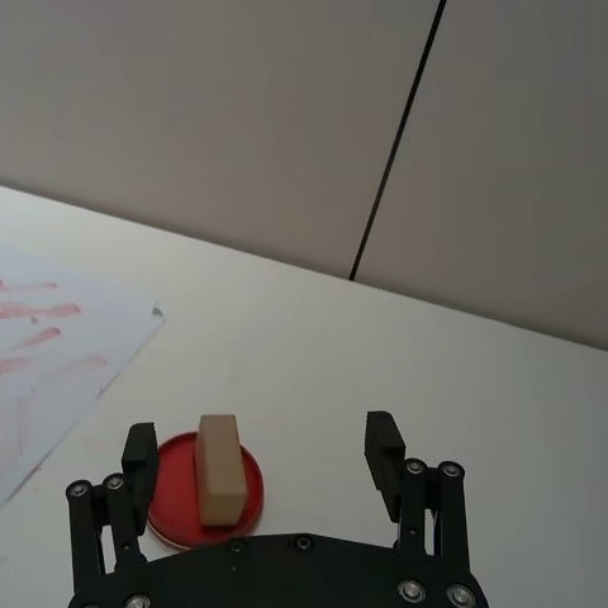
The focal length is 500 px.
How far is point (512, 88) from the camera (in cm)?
37.2
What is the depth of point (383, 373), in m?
0.38
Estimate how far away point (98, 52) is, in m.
0.42
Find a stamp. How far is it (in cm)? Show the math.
Position in the image: (222, 470)
Endpoints: (216, 414), (225, 526)
Size in pixels = √((225 − 216)² + (526 − 414)²) = 112 px
True size ≈ 5.5 cm
Distance = focal length × true size / size in pixels = 500 × 5.5 / 112 = 24.6 cm
